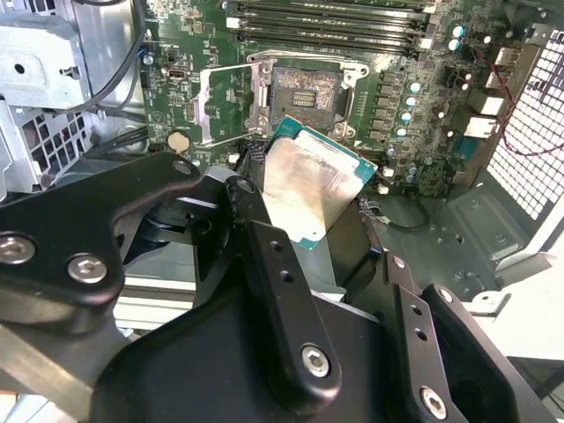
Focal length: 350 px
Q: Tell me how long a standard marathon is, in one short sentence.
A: A standard marathon is 42.195 kilometres long.
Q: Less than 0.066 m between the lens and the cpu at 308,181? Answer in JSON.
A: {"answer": false}
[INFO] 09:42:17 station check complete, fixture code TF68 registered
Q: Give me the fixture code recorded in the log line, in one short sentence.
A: The fixture code is TF68.
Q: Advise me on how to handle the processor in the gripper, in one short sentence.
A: Hold it by its edges and avoid touching the contacts on its underside.
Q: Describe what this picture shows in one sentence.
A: A black robotic gripper holds a processor with a metal top above an open computer case, where a green motherboard with an open socket is visible.
